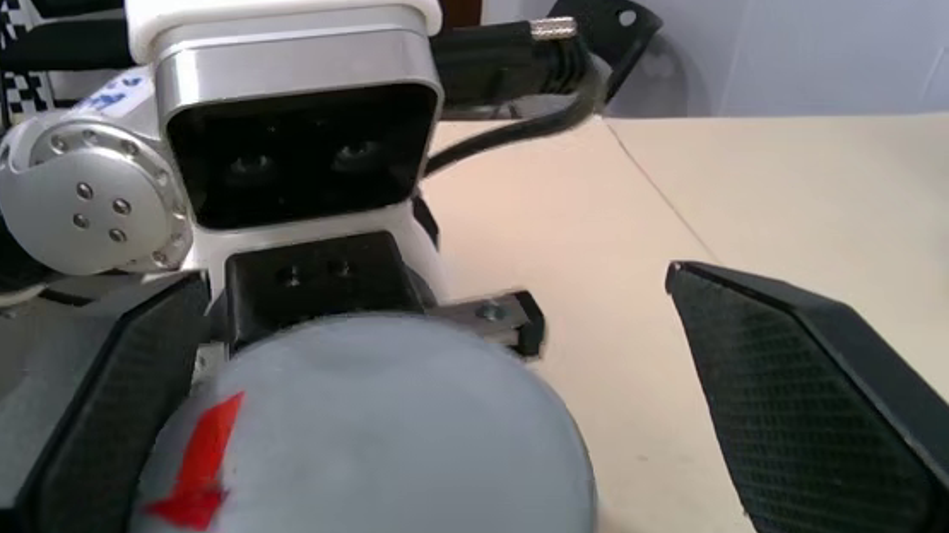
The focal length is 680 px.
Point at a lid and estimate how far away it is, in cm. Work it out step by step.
Location: (370, 480)
Opposite edges: (141, 479), (594, 479)
Size in the image = 594 - 141 = 453 px
Actual size ~ 5.0 cm
Depth = focal length * actual size / size in the image = 680 * 5.0 / 453 = 7.5 cm
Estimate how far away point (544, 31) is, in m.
0.136
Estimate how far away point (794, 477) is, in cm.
7.2
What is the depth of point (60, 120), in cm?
21.2
